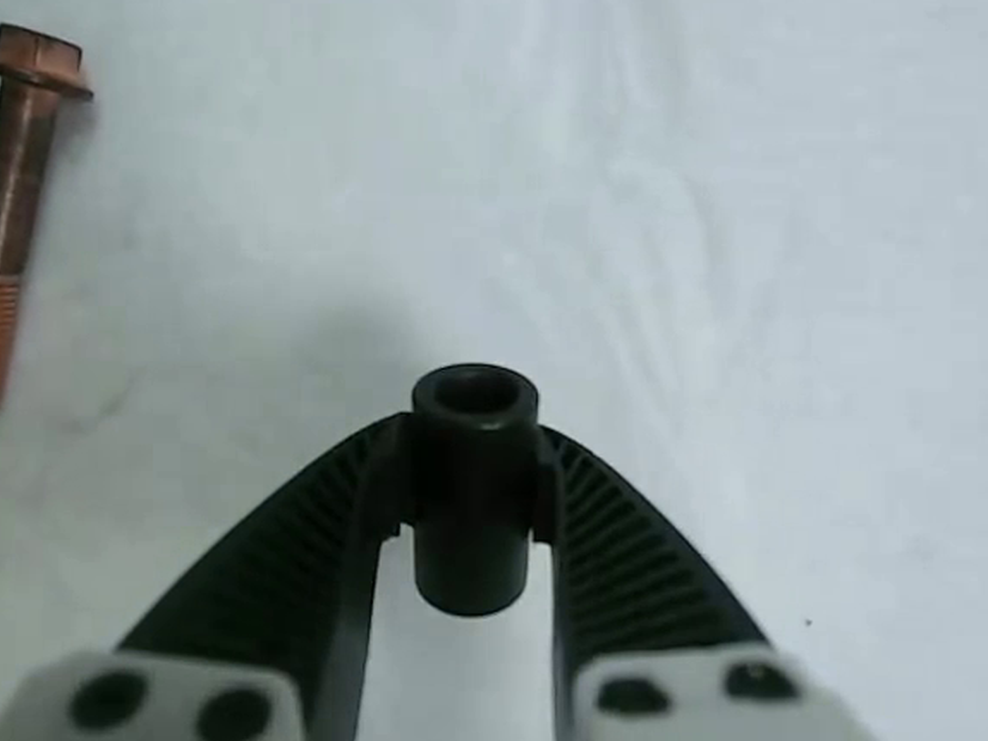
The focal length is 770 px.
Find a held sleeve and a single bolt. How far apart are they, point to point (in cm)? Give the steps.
Held sleeve: at (476, 516), depth ≈ 12.1 cm
Single bolt: at (9, 212), depth ≈ 14.3 cm
Gap across the image ≈ 10.0 cm
Depth gap = 14.3 − 12.1 = 2.2 cm
Straight-line distance = √(gap across the image² + depth gap²) = √(10.0² + 2.2²) = 10.2 cm
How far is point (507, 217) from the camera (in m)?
0.151
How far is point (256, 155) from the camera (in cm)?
15.1
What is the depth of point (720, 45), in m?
0.148
